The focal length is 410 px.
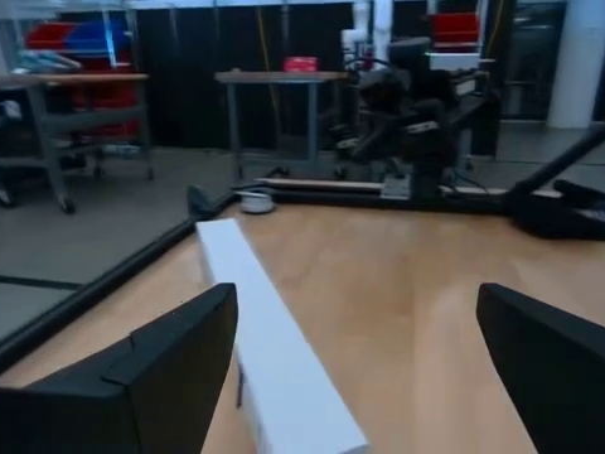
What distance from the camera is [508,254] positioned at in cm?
52.8

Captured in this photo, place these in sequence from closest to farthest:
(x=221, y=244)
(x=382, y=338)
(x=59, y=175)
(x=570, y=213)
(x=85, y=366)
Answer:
(x=85, y=366), (x=382, y=338), (x=221, y=244), (x=570, y=213), (x=59, y=175)

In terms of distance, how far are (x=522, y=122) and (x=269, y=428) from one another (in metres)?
5.091

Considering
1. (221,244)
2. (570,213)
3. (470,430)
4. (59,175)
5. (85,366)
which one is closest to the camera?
(85,366)

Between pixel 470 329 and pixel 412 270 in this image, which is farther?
pixel 412 270

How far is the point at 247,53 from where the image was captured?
3.720 metres

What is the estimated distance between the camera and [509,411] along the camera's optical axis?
287mm

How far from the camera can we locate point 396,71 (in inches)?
21.75

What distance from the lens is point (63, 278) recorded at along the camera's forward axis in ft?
6.601

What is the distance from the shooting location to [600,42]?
3863 millimetres

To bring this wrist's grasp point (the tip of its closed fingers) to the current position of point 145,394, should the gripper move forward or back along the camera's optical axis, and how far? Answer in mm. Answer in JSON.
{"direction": "back", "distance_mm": 45}

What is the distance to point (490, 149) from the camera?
11.549ft

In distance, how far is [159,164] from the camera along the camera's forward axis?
4002 mm

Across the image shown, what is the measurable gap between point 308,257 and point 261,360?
0.884 feet

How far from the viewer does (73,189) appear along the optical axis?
11.109ft

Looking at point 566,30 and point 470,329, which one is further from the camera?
point 566,30

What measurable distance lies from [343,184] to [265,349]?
0.543 metres

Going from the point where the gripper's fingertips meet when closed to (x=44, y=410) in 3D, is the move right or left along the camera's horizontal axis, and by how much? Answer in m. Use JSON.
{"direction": "left", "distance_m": 0.044}

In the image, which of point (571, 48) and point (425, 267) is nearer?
point (425, 267)

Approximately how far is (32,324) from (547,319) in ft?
1.436

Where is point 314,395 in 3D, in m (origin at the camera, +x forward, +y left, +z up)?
(0.245, -0.008, -0.102)

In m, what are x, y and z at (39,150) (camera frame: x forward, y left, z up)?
(3.150, 1.957, 0.569)

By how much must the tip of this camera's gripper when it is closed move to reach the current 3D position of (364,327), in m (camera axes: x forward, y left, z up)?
(0.284, -0.044, -0.077)

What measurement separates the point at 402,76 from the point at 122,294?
44.7 centimetres

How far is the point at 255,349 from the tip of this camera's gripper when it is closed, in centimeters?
19.5

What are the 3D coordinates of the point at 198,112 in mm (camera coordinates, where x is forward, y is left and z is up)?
(4058, 1009, 1114)

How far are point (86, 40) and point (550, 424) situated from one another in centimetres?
440.7
